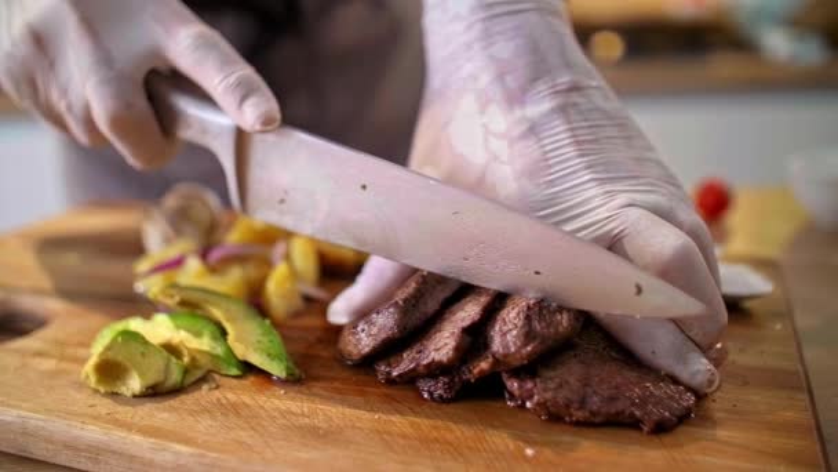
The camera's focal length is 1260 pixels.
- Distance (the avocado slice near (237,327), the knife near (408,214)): 0.092 meters
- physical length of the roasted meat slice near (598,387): 0.077 meters
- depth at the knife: 0.543 meters
